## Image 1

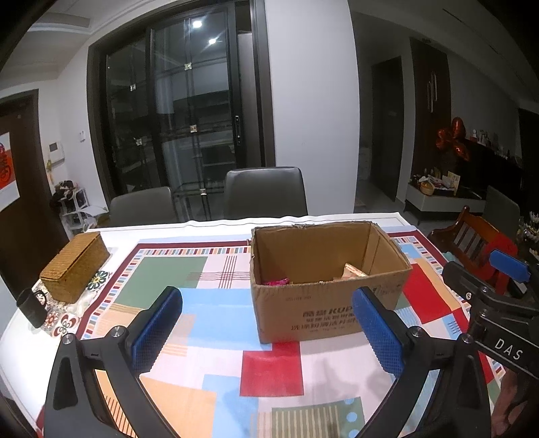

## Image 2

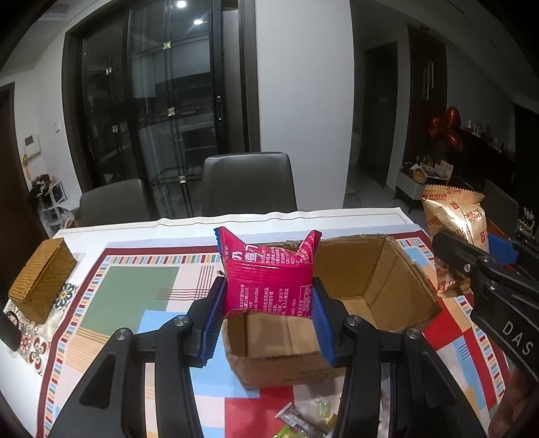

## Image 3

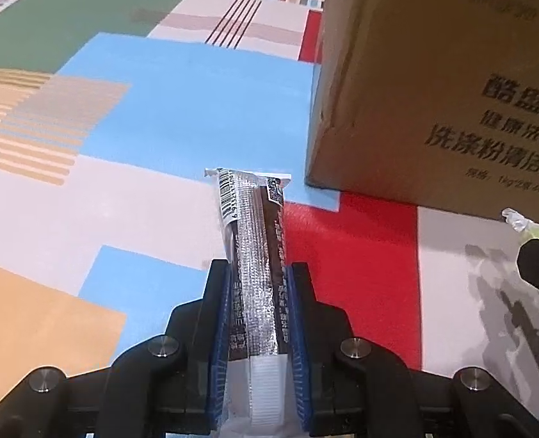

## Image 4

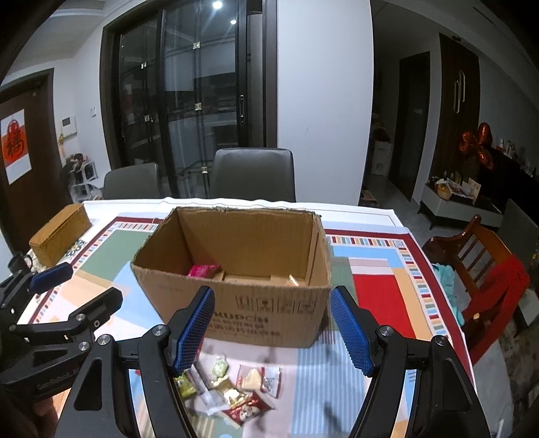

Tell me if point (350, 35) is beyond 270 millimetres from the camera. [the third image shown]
No.
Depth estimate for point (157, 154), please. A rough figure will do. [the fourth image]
Roughly 1521 millimetres from the viewpoint.
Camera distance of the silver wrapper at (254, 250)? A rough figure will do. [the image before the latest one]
I'd say 120 millimetres.
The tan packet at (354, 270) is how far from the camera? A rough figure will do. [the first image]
394 millimetres, roughly.
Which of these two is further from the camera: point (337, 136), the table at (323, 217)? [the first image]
Point (337, 136), I'd say.
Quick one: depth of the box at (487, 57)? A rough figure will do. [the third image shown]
Roughly 135 millimetres from the viewpoint.
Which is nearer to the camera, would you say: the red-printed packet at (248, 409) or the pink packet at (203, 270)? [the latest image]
The red-printed packet.
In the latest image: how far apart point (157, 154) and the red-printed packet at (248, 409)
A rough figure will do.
Somewhere around 1876 millimetres.
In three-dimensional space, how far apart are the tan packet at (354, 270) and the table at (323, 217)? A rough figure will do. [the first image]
Around 344 millimetres, point to point.
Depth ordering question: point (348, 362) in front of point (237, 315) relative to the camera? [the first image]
Yes.
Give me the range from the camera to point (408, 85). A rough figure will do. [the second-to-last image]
153 millimetres, roughly.
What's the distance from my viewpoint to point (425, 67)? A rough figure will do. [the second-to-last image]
The depth is 145 millimetres.
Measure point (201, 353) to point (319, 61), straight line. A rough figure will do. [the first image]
roughly 1527 millimetres
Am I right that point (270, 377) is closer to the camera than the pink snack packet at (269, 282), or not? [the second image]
No.
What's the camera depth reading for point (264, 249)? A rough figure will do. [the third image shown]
It's roughly 121 millimetres from the lens.
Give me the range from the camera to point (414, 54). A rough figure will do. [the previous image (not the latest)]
Estimated at 141 millimetres.
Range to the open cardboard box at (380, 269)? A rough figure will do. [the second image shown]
About 288 millimetres.
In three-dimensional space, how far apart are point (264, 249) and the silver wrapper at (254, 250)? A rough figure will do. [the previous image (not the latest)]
They're about 3 millimetres apart.
